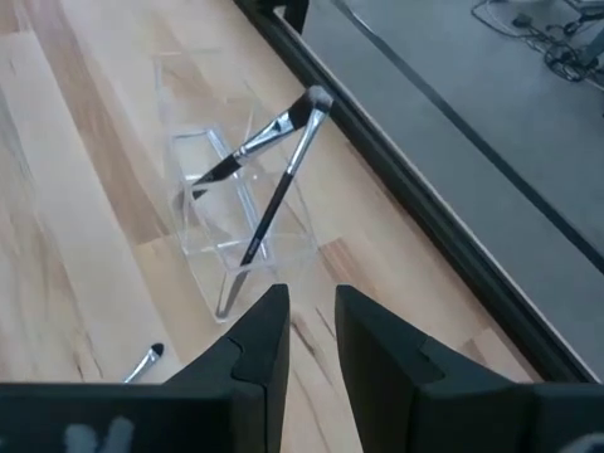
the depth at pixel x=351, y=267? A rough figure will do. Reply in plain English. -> Close to 322 mm.
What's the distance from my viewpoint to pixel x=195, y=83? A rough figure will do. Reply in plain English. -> Approximately 393 mm.
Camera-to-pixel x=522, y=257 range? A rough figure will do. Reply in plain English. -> About 1526 mm.
